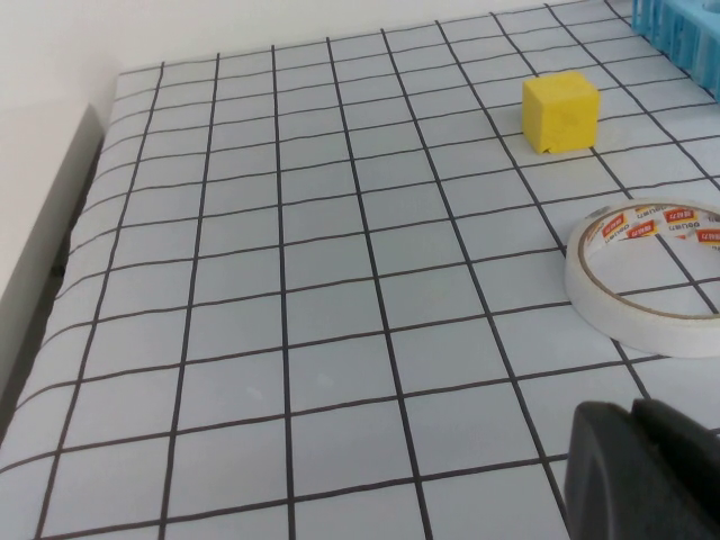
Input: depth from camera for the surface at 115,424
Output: 0.315 meters
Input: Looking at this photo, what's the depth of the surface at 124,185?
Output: 0.492 meters
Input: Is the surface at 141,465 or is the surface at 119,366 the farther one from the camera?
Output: the surface at 119,366
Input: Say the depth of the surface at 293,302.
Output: 0.370 meters
